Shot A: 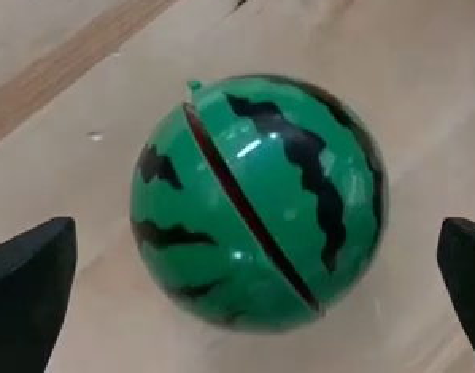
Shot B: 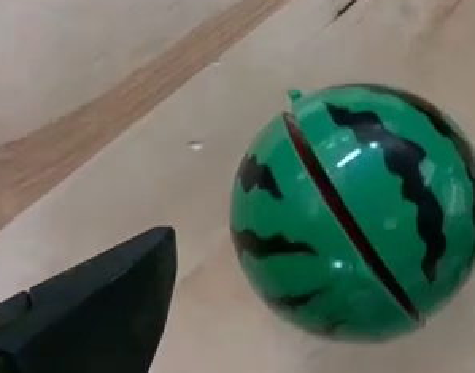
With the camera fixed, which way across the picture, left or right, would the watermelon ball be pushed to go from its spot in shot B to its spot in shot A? left
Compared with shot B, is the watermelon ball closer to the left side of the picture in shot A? yes
